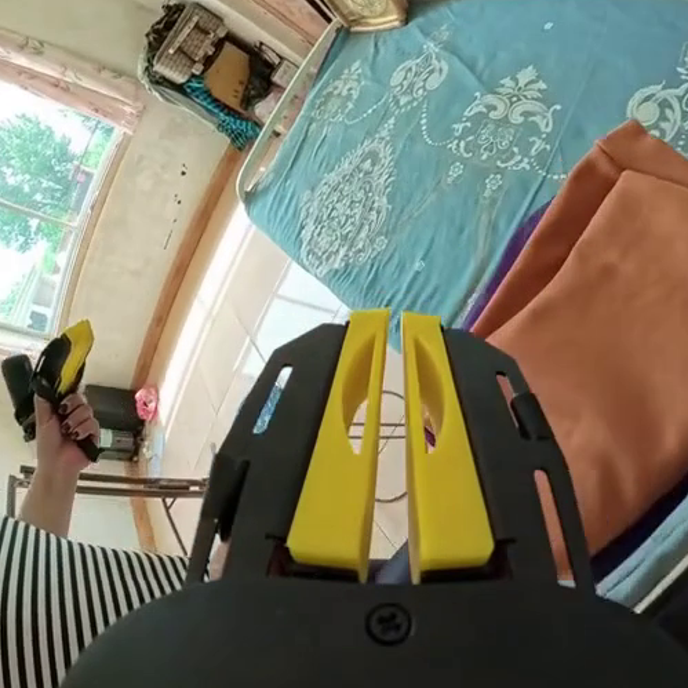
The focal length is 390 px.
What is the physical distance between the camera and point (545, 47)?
642mm

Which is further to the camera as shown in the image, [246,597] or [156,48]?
[156,48]

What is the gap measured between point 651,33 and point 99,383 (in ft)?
15.723

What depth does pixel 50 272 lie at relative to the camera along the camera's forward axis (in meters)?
3.151

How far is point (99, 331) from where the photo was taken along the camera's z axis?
3.542m

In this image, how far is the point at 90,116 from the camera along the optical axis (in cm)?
251.4

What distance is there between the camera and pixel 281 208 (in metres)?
1.325

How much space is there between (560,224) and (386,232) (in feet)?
1.883

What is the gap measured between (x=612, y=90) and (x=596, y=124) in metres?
0.090

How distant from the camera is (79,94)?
2.362 meters

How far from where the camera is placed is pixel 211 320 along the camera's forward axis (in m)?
3.055

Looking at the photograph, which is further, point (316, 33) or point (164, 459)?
point (164, 459)

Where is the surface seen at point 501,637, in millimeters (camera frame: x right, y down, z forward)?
(20, 41, 42)

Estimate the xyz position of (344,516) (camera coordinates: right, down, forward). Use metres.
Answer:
(-0.001, 0.031, 0.067)

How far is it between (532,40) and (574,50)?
129mm

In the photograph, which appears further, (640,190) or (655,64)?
(655,64)

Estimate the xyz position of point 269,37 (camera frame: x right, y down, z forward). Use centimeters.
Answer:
(-54.4, -196.1, 204.7)

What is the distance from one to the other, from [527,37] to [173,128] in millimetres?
3203

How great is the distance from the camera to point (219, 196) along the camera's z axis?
11.422ft

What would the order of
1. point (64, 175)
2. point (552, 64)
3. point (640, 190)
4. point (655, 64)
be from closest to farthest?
point (640, 190) → point (655, 64) → point (552, 64) → point (64, 175)

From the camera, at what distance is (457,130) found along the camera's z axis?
2.636ft

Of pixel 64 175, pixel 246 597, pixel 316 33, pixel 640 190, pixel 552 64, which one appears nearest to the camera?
pixel 246 597

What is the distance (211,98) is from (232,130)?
0.348m
